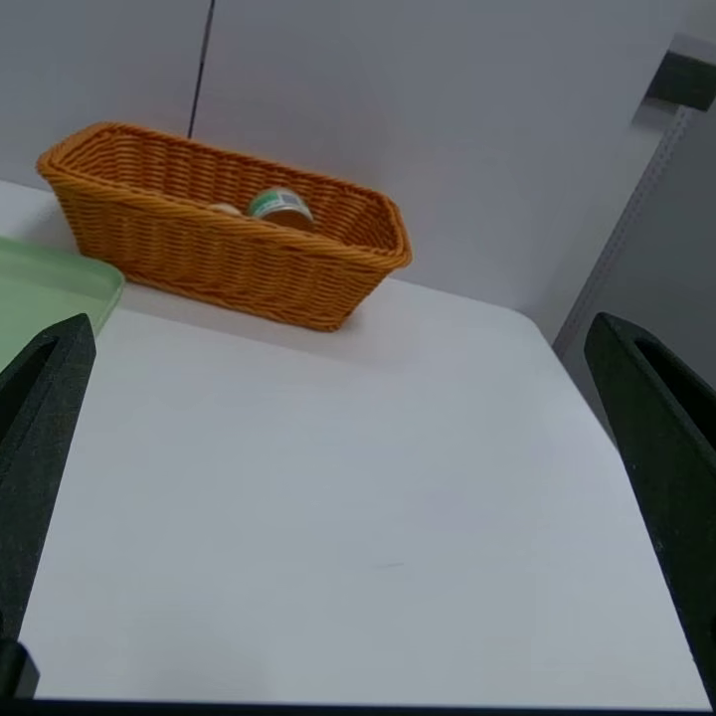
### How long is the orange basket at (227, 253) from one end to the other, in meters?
0.266 meters

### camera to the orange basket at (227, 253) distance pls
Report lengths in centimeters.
49.4 centimeters

